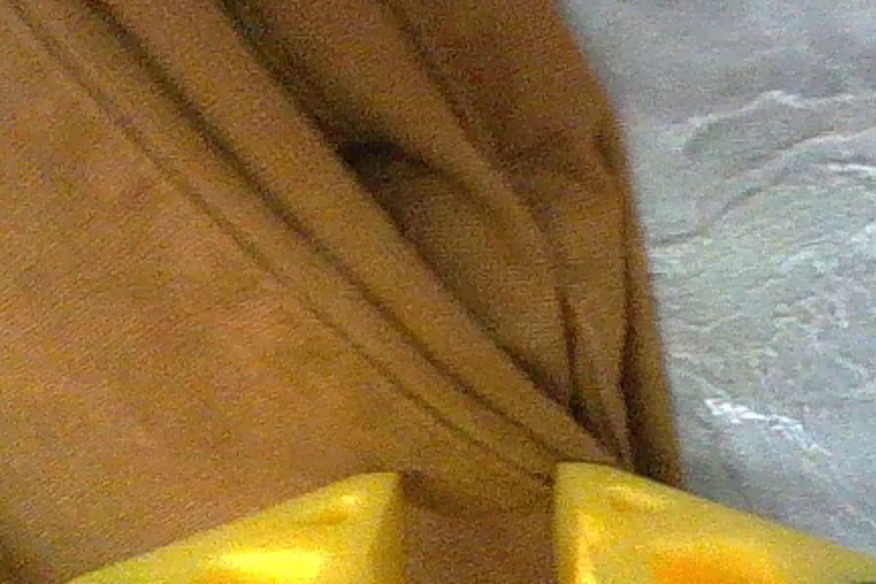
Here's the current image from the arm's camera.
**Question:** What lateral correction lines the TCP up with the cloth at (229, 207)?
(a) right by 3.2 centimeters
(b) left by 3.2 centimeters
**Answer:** b

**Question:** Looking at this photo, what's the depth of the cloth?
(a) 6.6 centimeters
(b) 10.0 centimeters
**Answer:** b

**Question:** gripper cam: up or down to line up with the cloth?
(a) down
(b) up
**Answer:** b

